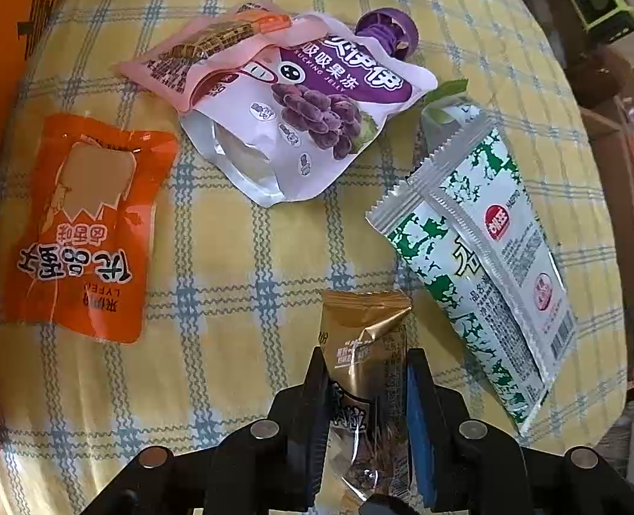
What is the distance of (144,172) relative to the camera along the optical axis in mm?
122

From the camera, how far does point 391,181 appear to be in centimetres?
16.0

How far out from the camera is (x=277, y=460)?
0.075 meters

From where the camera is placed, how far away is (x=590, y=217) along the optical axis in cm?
21.0

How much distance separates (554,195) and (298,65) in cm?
17.6

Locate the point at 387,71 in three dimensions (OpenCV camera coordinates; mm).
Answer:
(28, -80, 143)

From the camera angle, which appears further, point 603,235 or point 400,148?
point 603,235

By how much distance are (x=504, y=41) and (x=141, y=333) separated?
29.7cm

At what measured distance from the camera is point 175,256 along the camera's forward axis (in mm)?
126

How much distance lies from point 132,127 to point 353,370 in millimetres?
122

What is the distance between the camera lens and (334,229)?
0.480 ft

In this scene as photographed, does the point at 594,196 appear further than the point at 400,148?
Yes

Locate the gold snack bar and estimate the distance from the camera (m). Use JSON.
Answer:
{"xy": [365, 353], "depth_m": 0.095}

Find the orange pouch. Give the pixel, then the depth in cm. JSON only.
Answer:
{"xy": [86, 233], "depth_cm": 10.8}

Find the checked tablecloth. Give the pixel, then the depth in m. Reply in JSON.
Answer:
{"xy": [227, 335], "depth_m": 0.126}

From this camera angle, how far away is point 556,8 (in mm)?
365

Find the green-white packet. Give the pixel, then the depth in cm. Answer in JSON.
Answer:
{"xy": [485, 263], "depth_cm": 12.7}

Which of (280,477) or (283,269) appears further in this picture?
(283,269)

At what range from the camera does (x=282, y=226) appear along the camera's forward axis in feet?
0.458

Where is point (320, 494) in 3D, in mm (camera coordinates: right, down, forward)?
(-2, 90, 120)

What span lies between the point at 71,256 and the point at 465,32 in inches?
10.19
